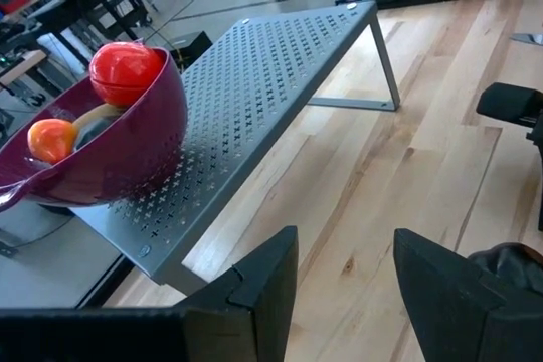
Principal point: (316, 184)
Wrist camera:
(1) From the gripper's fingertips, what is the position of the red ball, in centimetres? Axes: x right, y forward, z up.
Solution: (-15.2, 13.2, 10.8)
